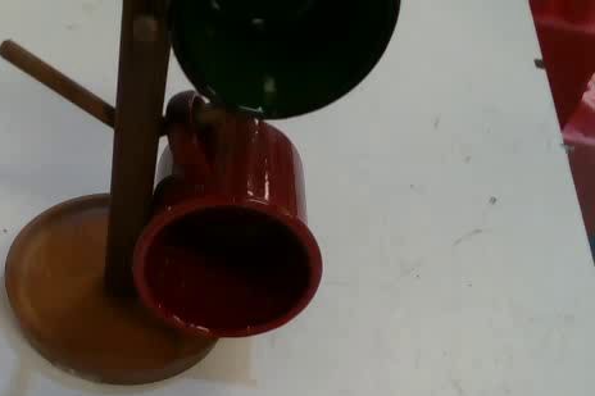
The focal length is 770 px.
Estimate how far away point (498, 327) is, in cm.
51.7
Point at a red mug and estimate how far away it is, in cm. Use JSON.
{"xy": [228, 255], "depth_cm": 48.2}
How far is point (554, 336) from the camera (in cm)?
51.7
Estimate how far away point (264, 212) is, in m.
0.382
